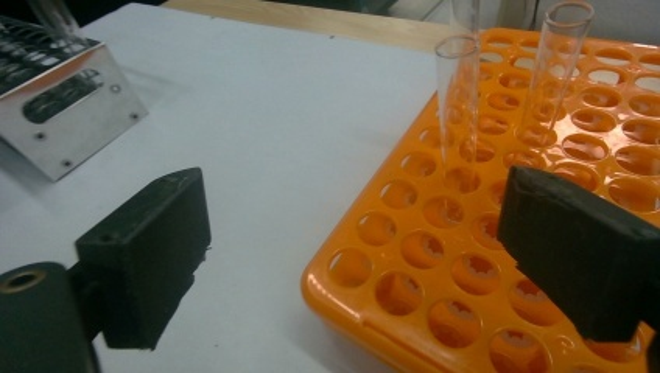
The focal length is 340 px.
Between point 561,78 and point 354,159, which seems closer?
point 561,78

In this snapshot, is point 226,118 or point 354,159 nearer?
point 354,159

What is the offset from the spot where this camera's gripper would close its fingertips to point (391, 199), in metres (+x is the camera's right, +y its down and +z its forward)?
(0.022, -0.002, 0.055)

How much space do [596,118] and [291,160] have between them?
0.632ft

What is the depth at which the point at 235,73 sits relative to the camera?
1.181 ft

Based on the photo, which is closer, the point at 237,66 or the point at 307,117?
the point at 307,117

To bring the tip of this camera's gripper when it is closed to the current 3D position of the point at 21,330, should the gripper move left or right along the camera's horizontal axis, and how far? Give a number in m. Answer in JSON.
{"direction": "left", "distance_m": 0.054}

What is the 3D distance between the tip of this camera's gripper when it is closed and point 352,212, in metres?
0.05

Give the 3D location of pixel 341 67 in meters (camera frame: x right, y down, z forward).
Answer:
(0.013, -0.121, 0.339)

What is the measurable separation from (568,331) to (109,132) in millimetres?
357

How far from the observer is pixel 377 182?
0.568 feet

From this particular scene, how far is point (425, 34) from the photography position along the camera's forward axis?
1.298 feet

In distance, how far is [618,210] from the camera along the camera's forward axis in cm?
6.7

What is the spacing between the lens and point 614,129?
0.565ft

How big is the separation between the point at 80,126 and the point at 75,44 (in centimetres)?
6.9

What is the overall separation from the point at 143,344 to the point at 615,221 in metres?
0.09

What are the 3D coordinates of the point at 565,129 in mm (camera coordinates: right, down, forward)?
(125, -31, 177)

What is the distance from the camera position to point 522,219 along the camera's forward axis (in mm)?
82

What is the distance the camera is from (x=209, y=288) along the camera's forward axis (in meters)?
0.20

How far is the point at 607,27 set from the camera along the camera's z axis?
1512mm

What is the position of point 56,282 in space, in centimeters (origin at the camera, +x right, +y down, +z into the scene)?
(-4.7, 1.7, 5.8)

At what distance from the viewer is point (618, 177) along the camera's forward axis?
6.03 inches

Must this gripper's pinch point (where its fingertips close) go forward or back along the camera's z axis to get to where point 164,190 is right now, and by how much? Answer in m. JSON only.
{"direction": "back", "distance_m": 0.032}

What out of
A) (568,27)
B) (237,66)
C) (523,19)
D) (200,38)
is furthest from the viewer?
(523,19)

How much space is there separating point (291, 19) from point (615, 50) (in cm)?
38.1

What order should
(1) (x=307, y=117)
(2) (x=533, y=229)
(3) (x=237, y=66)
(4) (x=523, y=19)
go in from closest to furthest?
(2) (x=533, y=229)
(1) (x=307, y=117)
(3) (x=237, y=66)
(4) (x=523, y=19)

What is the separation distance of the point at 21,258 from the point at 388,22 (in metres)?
0.44
